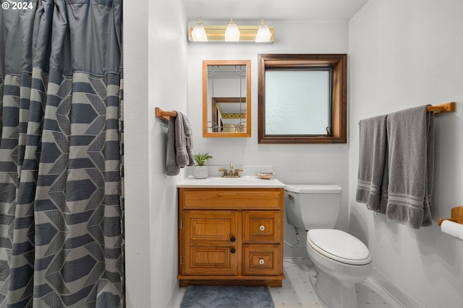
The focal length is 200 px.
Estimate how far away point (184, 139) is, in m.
1.296
